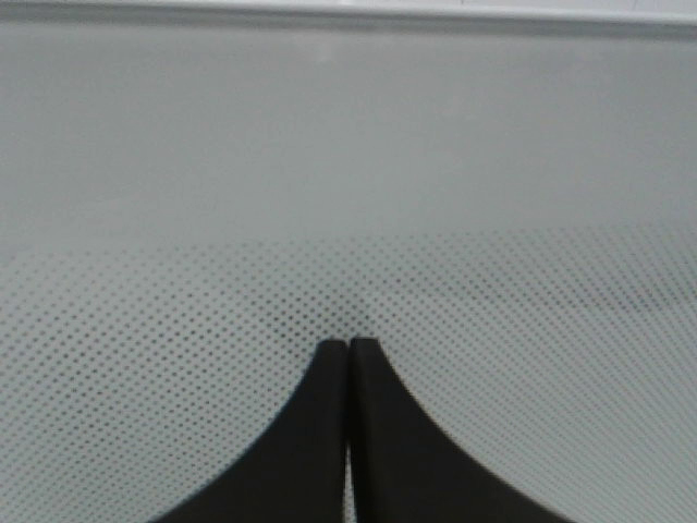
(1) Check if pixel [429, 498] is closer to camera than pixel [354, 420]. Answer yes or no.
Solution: yes
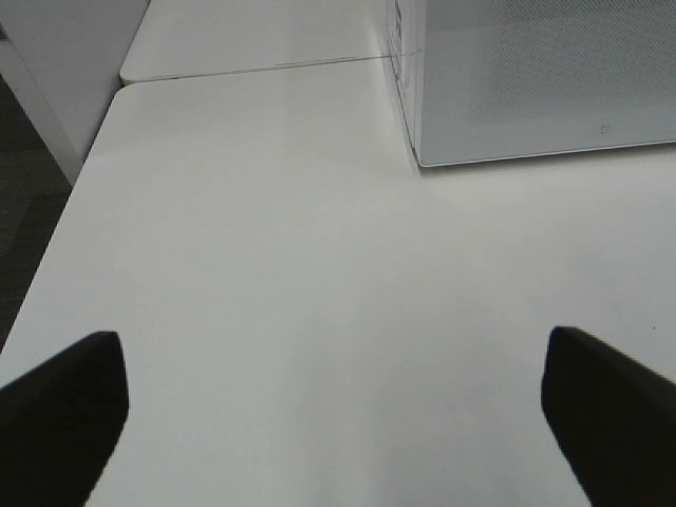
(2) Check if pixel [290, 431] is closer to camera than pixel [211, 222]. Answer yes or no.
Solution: yes
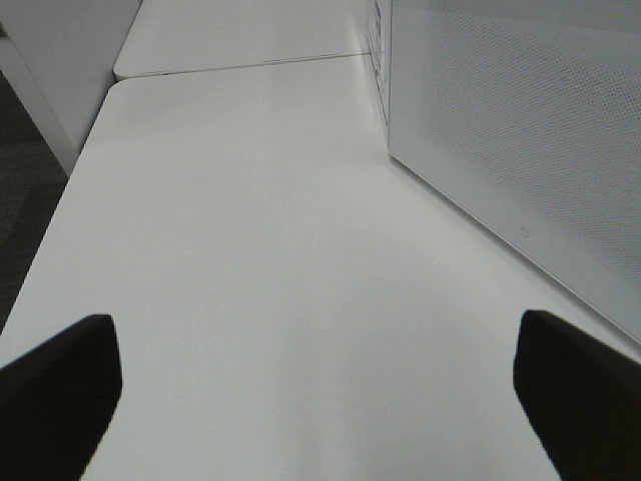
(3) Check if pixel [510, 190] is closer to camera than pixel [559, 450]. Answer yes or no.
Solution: no
